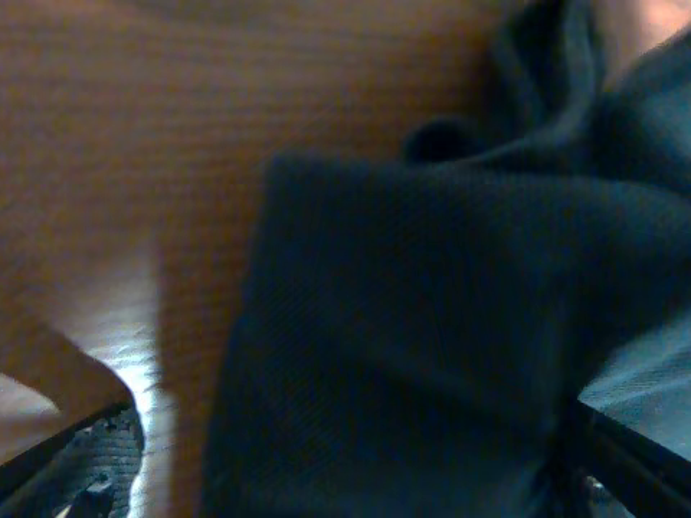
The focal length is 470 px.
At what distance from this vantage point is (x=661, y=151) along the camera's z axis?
0.108 meters

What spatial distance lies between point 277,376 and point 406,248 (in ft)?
0.126

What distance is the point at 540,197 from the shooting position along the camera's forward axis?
0.318 feet

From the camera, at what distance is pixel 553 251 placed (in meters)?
0.097

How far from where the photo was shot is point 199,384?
10.4cm

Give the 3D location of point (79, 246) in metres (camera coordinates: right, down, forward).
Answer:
(-0.049, -0.002, 0.086)

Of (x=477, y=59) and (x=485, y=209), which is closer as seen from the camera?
(x=485, y=209)

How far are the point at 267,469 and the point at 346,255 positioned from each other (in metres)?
0.049

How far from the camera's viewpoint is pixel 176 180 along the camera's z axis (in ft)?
0.298

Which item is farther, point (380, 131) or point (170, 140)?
point (380, 131)

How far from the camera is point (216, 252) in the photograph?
0.322 feet

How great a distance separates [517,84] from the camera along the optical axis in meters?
0.115

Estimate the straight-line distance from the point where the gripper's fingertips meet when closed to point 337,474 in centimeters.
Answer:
1.2

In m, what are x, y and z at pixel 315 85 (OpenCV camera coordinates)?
(-0.006, -0.037, 0.099)

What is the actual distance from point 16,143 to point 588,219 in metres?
0.109

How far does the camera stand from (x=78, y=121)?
0.264 feet

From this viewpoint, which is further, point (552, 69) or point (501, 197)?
point (552, 69)

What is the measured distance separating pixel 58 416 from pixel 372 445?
0.063m

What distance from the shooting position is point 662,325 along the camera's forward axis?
3.96 inches

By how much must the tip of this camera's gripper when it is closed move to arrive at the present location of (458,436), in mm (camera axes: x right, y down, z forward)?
(25, 3, 1)

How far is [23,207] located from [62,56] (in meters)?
0.027

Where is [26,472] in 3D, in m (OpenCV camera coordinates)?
(-0.044, 0.030, 0.064)

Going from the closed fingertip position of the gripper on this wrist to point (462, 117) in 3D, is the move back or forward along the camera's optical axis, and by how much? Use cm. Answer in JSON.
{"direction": "forward", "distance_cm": 2.1}

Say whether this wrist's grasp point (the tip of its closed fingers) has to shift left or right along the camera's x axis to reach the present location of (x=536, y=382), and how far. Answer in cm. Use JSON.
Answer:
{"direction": "right", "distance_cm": 4.0}
